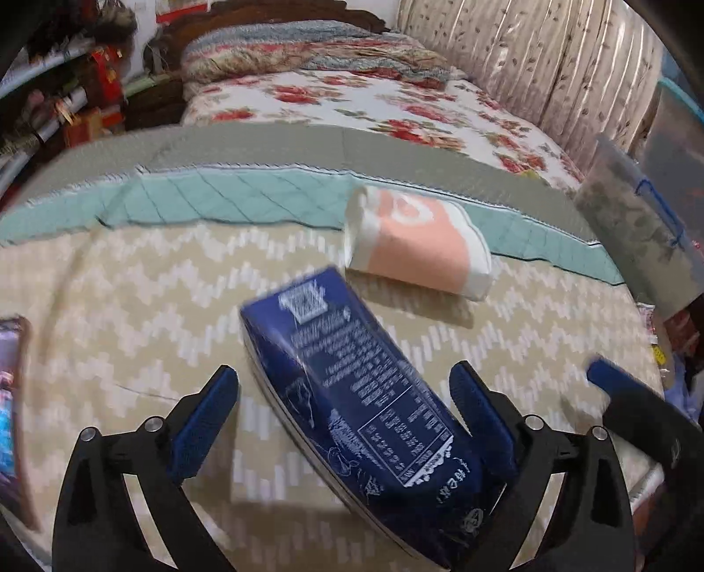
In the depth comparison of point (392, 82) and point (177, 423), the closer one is point (177, 423).
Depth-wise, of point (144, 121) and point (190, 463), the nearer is point (190, 463).
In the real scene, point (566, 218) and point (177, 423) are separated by 545 millimetres, point to point.
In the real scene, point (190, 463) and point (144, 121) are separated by 1850 millimetres, point to point.
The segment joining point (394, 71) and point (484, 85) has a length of 612 millimetres.
